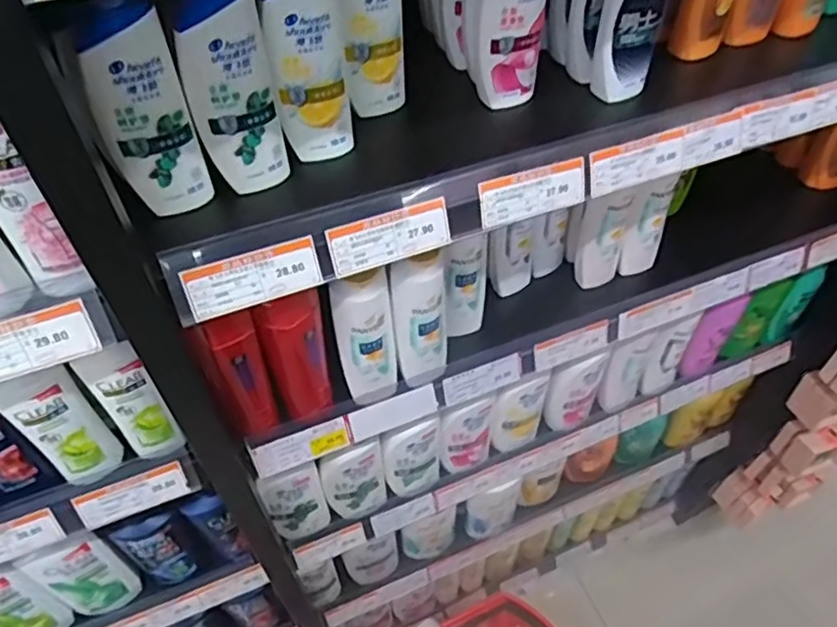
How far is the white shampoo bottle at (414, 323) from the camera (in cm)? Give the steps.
Edges: (421, 254), (429, 378)
Actual size ≈ 12.1 cm
Apparent size = √((429 − 421)² + (378 − 254)²) = 124 px
Focal length ≈ 640 px
Depth = focal length × actual size ÷ apparent size = 640 × 12.1 ÷ 124 = 62.5 cm
